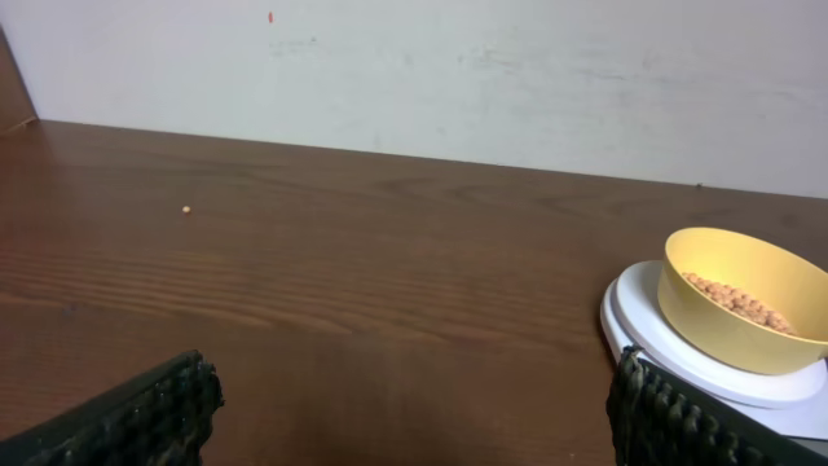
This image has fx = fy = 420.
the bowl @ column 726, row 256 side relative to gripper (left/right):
right
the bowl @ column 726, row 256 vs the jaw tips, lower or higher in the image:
higher
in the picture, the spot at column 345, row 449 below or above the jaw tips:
below
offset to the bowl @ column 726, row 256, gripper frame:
right 246 mm, down 90 mm and forward 219 mm
